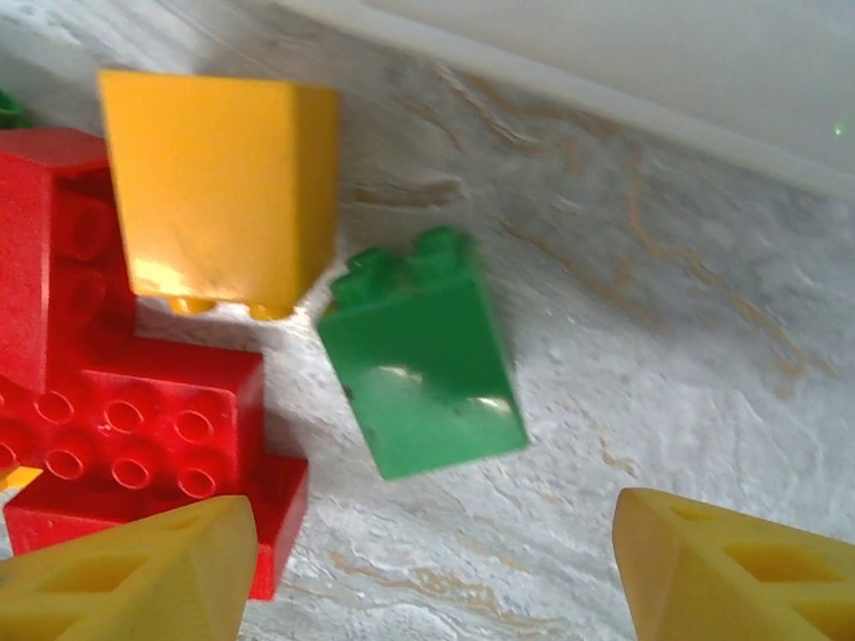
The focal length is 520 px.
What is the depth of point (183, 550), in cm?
7.0
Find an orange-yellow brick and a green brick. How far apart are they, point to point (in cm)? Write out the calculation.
Orange-yellow brick: pixel (221, 187), depth ≈ 8.7 cm
Green brick: pixel (428, 353), depth ≈ 9.8 cm
Gap in the image plane ≈ 4.5 cm
Depth gap = 9.8 - 8.7 = 1.1 cm
Distance = √(gap in the image plane² + depth gap²) = √(4.5² + 1.1²) = 4.6 cm
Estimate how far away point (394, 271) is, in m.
0.107
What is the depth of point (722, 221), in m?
0.116
